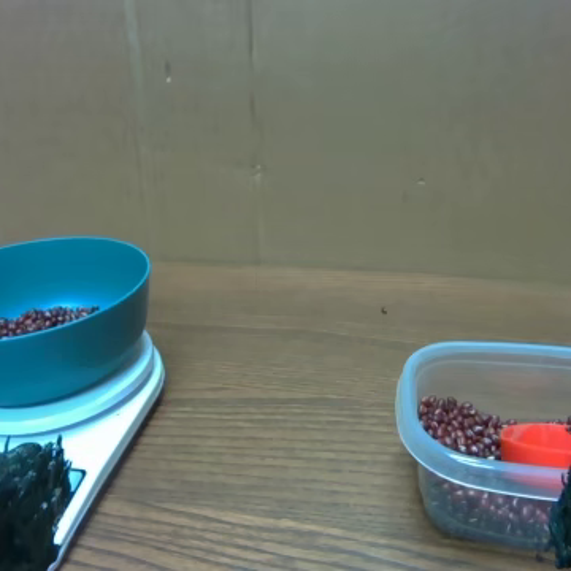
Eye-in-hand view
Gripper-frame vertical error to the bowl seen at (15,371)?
It's 105 mm down in the gripper's frame.
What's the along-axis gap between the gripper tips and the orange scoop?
It's 144 mm.
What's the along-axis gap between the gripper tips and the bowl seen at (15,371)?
It's 185 mm.
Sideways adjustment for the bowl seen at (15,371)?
Maybe 184 mm left.
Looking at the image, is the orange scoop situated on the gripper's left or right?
I'd say right.
